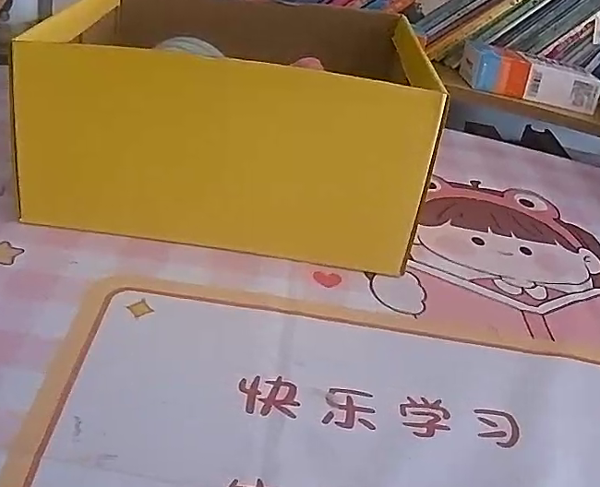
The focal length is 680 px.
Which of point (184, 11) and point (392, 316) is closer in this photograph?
point (392, 316)

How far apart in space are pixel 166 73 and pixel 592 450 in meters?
0.29

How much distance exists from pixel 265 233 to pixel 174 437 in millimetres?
156

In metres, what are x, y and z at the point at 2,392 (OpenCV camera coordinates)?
(-0.134, 0.065, 0.284)

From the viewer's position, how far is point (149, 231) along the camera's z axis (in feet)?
1.34

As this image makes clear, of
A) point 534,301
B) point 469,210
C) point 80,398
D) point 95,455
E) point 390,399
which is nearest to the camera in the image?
point 95,455

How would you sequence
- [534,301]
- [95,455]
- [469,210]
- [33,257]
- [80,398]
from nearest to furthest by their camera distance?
[95,455] < [80,398] < [33,257] < [534,301] < [469,210]

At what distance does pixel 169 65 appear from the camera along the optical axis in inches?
13.86

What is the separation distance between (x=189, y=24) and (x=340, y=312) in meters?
0.30

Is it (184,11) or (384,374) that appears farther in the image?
(184,11)

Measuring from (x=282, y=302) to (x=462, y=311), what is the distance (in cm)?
10.9

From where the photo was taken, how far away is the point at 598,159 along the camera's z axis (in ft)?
2.32

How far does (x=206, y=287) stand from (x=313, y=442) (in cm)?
12.1

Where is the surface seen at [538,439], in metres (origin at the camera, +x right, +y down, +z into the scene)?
(0.119, 0.093, 0.315)

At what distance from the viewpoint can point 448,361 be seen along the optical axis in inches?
14.10

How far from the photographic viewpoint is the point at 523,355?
372 mm

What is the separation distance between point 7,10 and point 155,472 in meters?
0.63

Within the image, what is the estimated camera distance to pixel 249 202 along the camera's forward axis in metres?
0.40

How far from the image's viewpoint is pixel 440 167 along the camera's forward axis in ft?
1.92

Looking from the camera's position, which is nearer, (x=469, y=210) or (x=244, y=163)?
(x=244, y=163)

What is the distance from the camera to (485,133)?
0.72 meters

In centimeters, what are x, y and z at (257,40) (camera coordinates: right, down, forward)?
(-3.3, -16.9, 55.3)

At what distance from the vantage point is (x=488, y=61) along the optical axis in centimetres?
66.7
